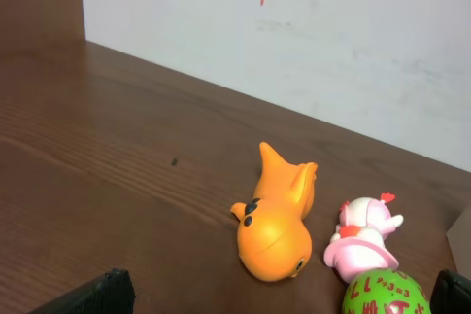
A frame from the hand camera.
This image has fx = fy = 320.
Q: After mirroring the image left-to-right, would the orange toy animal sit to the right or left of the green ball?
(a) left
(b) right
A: (b)
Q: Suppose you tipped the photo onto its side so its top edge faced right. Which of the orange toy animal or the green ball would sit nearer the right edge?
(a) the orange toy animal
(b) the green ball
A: (a)
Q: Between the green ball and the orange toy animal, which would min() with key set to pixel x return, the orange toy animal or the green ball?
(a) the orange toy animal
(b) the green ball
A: (a)
